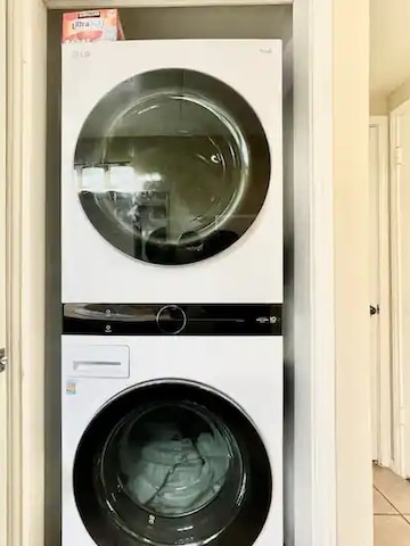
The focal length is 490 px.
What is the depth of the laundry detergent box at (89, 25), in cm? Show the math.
Edges: (61, 27), (121, 24)
Actual span ≈ 18.3 cm
Span in pixels = √((121 − 61)² + (27 − 24)²) = 60 px
Depth = focal length × actual span / span in pixels = 490 × 18.3 / 60 = 149.4 cm
